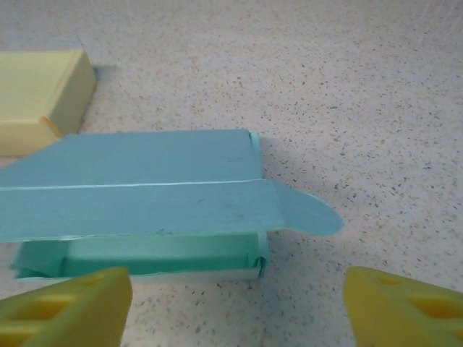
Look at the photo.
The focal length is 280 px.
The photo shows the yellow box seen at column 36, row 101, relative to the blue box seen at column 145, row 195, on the left.
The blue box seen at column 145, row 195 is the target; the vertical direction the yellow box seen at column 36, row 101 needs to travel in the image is down.
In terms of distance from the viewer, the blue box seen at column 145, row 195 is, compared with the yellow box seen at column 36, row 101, closer.
